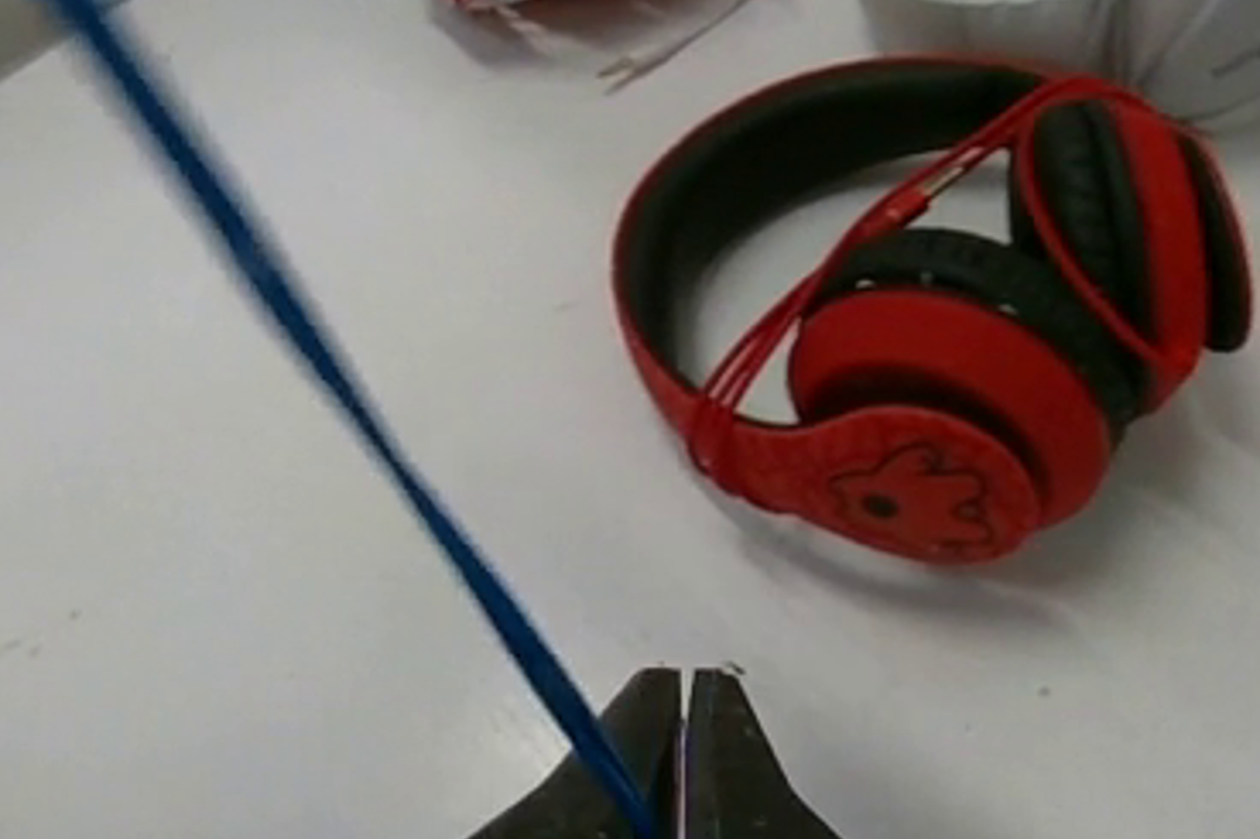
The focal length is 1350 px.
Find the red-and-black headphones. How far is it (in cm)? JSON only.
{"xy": [967, 371], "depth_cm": 31.6}
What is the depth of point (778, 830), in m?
0.10
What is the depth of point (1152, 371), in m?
0.34
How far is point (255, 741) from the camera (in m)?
0.38
